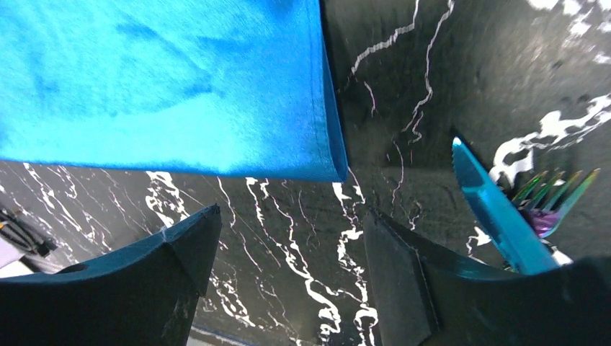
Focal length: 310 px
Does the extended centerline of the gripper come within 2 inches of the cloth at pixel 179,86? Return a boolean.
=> false
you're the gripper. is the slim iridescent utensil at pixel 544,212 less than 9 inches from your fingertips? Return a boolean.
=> true
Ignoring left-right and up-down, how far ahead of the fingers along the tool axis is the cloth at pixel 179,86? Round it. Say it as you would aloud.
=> three inches
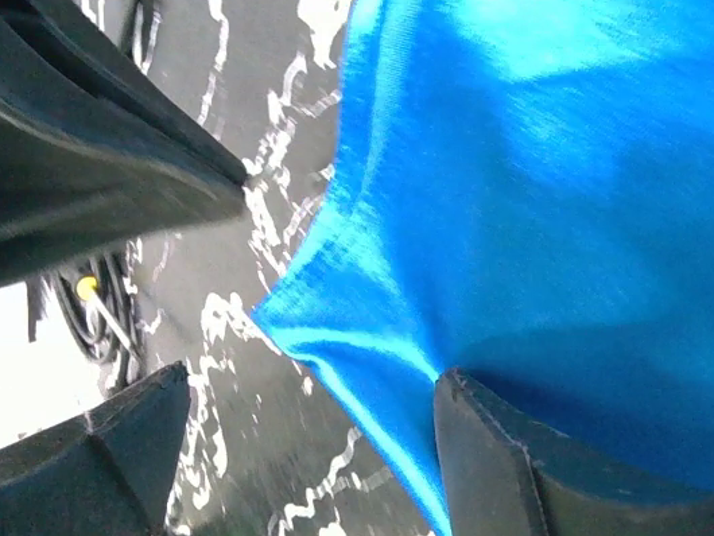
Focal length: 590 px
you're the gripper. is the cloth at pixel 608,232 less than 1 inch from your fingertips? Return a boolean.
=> false
